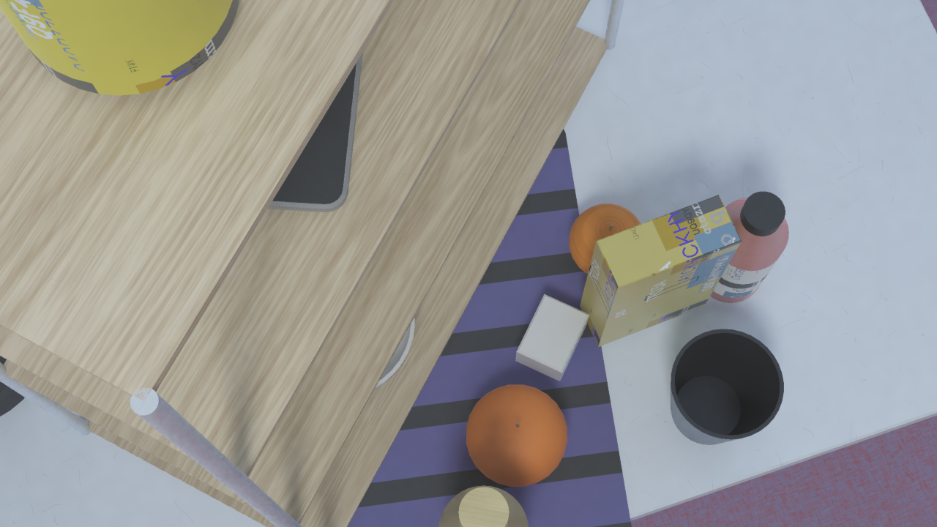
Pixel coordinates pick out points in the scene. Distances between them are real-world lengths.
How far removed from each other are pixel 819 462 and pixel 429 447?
0.805 meters

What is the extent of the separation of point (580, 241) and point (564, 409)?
0.134m

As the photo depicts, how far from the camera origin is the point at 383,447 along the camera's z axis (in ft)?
3.304

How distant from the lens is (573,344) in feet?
3.291

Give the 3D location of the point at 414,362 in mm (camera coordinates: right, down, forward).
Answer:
(-43, 79, 1029)

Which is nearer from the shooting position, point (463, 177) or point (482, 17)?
point (482, 17)

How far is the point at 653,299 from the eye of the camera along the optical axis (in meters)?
0.955

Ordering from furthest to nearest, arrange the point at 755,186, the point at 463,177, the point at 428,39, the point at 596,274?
1. the point at 755,186
2. the point at 596,274
3. the point at 463,177
4. the point at 428,39

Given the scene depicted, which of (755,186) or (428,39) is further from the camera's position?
(755,186)

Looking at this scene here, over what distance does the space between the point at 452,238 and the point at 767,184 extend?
34.4 centimetres

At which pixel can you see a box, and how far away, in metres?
[657, 269], 0.887 metres

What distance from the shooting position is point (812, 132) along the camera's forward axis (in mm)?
1094

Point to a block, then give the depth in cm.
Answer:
(552, 337), 100.5 cm

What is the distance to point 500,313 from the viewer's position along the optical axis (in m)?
1.045

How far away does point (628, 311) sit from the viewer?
959 mm

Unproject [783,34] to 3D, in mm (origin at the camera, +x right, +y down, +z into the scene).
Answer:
(276, -200, 1124)

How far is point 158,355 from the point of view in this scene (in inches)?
17.79

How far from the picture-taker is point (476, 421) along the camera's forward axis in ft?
3.143

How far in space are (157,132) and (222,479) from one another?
0.178 meters
